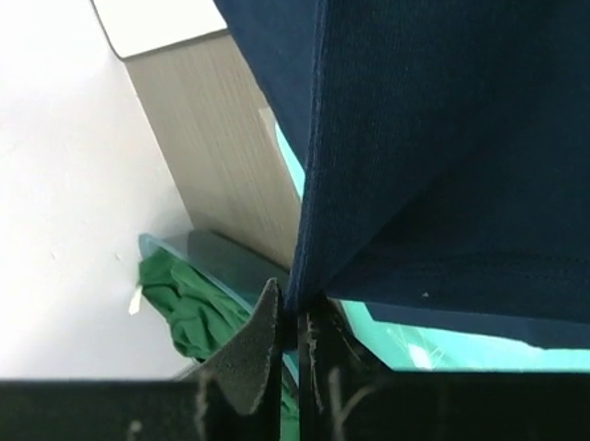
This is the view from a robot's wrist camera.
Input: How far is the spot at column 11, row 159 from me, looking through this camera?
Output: The camera is 57.8 centimeters from the spot at column 11, row 159.
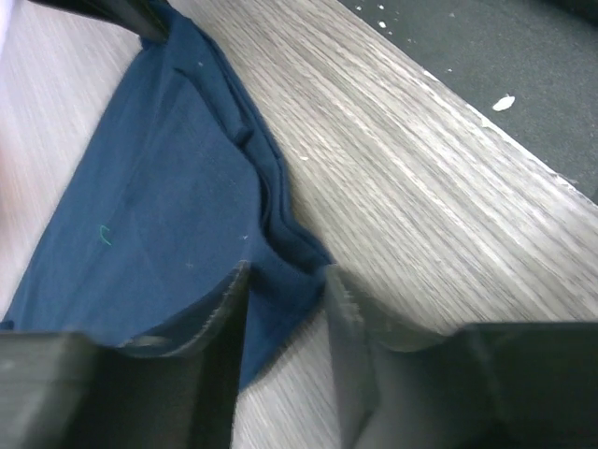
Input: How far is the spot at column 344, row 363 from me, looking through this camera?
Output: The camera is 10.1 centimeters from the spot at column 344, row 363.
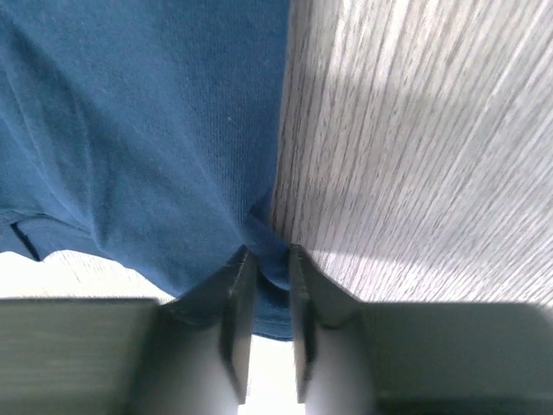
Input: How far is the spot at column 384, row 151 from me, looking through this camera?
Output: The camera is 11.4 centimeters from the spot at column 384, row 151.
